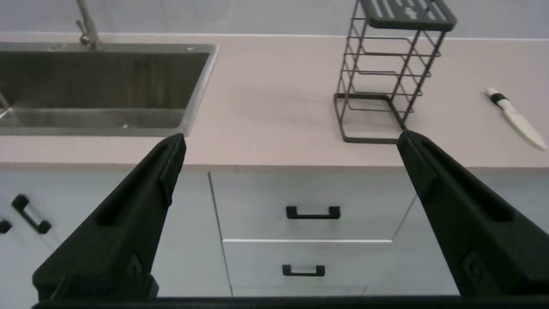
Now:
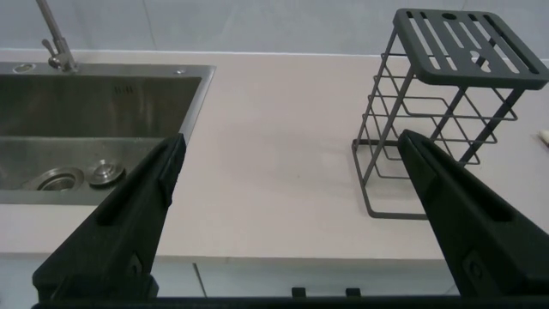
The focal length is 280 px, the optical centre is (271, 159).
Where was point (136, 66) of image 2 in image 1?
[152, 45]
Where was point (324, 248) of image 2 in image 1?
[309, 160]
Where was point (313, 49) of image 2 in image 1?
[303, 32]
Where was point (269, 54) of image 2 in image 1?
[266, 36]
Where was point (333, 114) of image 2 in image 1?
[318, 78]
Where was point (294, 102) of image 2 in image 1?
[287, 70]
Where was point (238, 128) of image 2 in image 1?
[241, 87]
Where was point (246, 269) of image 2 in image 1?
[250, 181]
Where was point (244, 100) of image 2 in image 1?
[245, 69]
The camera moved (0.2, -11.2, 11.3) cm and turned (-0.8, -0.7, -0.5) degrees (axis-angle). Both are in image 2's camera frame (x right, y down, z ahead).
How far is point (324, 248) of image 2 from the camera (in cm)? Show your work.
Match in image 1: (309, 160)
Lens distortion: small
With the camera's turn undone = (309, 160) rotated by (0.8, 0.7, 0.5) degrees = (312, 156)
Shift in y = 156 - 248 = -92 px
Pixels from centre = 156 - 159 = -3 px
Depth = (focal length · move down - pixels from centre · move ahead) / shift = (280 · (-11.2) - (-3) · 11.3) / (-92) = (-3136 - (-33.9)) / (-92) = -3102.1 / (-92) = 33.7 cm
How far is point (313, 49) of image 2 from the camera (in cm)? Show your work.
Match in image 1: (303, 32)
Lens distortion: small
With the camera's turn undone = (303, 32) rotated by (0.8, 0.7, 0.5) degrees = (308, 27)
Shift in y = 27 - 49 = -22 px
Pixels from centre = 27 - 159 = -132 px
Depth = (focal length · move down - pixels from centre · move ahead) / shift = (280 · (-11.2) - (-132) · 11.3) / (-22) = (-3136 - (-1491.6)) / (-22) = -1644.4 / (-22) = 74.7 cm
